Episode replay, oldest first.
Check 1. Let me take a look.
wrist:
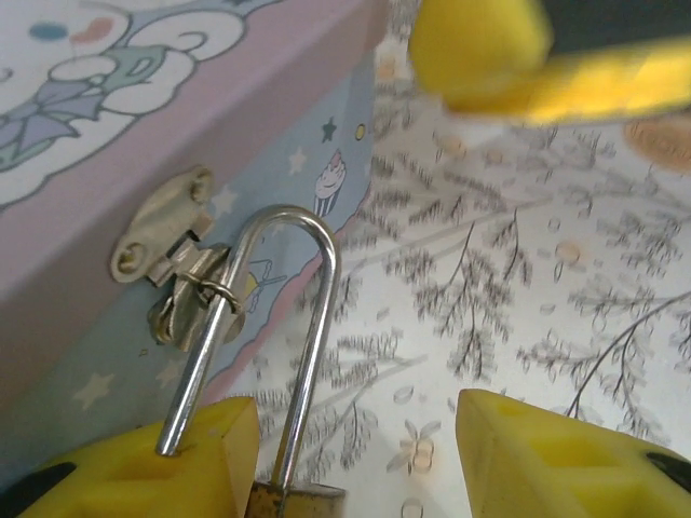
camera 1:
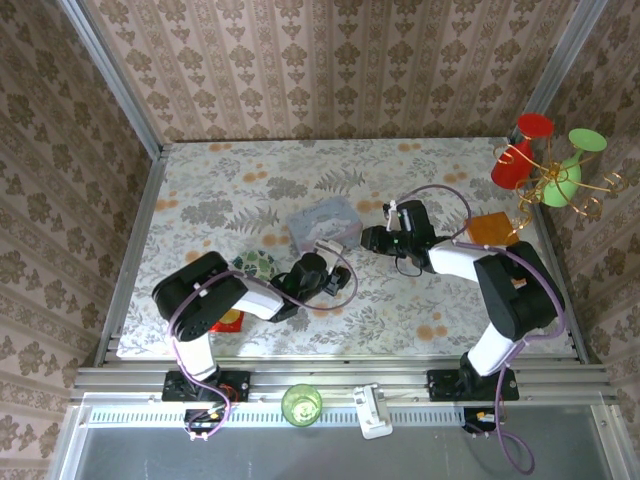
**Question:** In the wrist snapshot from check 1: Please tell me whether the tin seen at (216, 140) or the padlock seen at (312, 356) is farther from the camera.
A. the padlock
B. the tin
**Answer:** A

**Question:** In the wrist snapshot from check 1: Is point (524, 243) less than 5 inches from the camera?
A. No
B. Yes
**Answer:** A

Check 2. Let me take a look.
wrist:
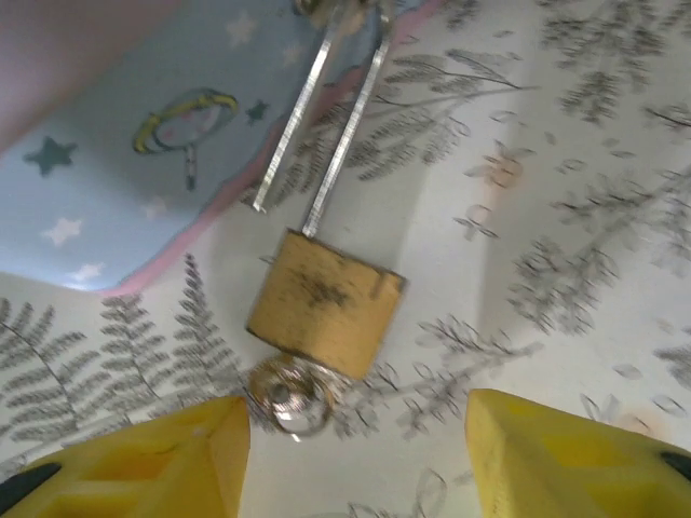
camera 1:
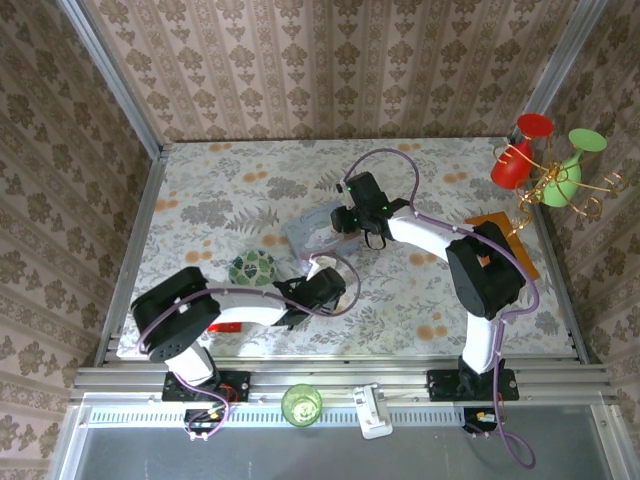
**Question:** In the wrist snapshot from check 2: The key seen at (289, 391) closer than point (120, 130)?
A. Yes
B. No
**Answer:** B

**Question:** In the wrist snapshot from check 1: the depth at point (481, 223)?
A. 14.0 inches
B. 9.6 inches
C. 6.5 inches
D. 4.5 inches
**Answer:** C

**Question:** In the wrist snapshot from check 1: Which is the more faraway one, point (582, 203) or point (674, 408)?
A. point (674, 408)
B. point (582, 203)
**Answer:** B

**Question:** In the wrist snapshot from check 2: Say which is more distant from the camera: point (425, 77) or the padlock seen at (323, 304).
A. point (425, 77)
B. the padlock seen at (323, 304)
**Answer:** A

